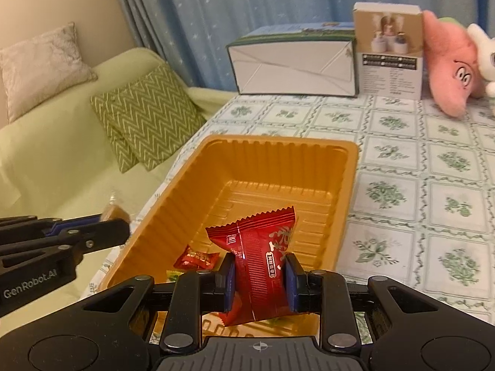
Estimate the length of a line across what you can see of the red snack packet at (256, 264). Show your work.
True size ≈ 5.2 cm
Edge pixels: (249, 216), (265, 319)
Apparent size = sqrt((265 - 249)^2 + (319 - 216)^2) = 104 px
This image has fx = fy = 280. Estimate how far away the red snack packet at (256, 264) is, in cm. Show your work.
Depth = focal length * true size / apparent size = 280 * 5.2 / 104 = 14.0 cm
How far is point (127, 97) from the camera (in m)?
1.045
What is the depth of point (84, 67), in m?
0.986
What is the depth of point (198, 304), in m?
0.075
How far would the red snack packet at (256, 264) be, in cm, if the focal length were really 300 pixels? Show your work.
Depth = focal length * true size / apparent size = 300 * 5.2 / 104 = 15.0 cm
